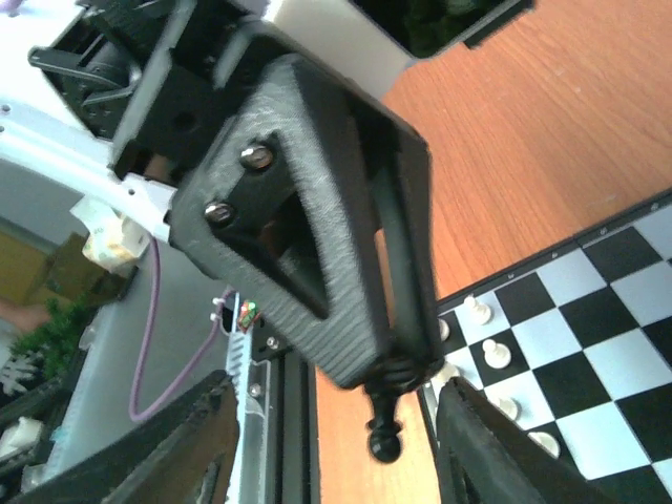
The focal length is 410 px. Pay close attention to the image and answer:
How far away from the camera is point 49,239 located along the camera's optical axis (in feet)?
10.113

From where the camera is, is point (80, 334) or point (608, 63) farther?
point (80, 334)

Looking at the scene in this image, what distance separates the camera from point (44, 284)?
3.060 m

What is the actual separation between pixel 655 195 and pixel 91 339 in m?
0.829

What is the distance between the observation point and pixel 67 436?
0.605 metres

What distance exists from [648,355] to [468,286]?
0.119 m

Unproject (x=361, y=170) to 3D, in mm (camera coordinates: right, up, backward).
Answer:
(6, 19, -101)

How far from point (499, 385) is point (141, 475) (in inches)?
9.87

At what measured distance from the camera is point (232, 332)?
1.603 ft

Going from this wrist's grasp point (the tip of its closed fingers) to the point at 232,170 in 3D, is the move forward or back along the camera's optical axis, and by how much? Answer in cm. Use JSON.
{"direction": "forward", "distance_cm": 1.8}

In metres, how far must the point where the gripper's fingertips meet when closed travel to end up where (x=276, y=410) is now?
0.313

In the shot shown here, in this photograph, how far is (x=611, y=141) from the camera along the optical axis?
0.319 metres

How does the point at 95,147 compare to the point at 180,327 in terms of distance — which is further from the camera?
the point at 180,327

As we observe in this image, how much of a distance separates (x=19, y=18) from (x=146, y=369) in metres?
0.459

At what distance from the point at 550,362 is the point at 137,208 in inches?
13.66

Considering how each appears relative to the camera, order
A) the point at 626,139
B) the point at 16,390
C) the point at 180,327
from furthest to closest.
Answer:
the point at 16,390 > the point at 180,327 > the point at 626,139

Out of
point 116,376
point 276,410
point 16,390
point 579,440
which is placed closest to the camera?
point 579,440

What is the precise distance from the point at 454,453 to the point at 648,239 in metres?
0.246

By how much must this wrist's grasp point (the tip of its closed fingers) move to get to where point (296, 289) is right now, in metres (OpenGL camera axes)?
(-0.012, 0.022, -0.012)

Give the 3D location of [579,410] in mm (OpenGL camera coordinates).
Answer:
(136, -89, -226)

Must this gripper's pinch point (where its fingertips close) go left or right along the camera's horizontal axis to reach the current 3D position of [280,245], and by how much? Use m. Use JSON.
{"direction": "left", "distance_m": 0.019}

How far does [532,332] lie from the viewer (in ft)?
0.866

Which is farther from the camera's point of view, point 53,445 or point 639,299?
point 53,445

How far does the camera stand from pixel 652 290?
0.235 meters

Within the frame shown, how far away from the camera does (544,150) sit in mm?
353

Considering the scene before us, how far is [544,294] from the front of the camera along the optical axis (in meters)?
0.272

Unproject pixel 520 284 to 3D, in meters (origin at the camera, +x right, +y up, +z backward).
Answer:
(0.129, -0.024, -0.287)
